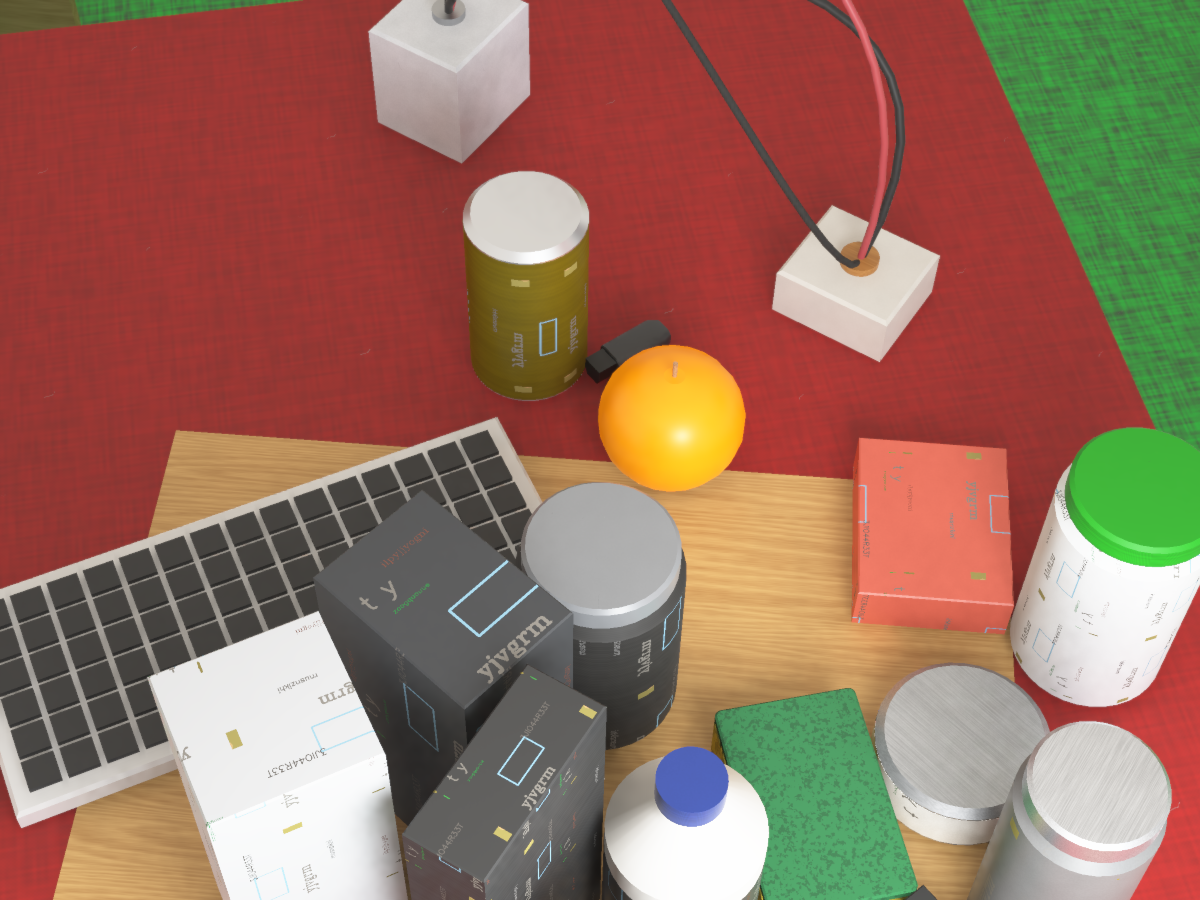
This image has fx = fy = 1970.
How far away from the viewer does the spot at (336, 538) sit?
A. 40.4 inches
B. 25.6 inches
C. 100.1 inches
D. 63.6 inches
A
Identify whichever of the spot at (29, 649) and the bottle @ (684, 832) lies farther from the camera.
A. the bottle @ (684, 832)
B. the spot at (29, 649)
B
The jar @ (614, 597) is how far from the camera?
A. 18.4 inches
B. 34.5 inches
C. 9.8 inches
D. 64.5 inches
B
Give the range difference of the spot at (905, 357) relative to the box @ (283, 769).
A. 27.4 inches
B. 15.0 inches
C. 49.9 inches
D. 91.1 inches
B
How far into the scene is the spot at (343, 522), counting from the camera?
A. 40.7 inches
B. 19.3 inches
A
